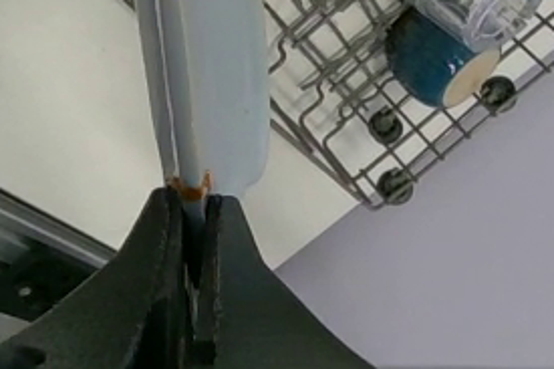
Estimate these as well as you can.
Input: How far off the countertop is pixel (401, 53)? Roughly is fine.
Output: 33 mm
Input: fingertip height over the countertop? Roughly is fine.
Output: 277 mm
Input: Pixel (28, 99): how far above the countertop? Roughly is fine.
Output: 0 mm
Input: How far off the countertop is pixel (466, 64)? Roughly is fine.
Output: 77 mm
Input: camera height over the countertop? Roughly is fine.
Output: 351 mm
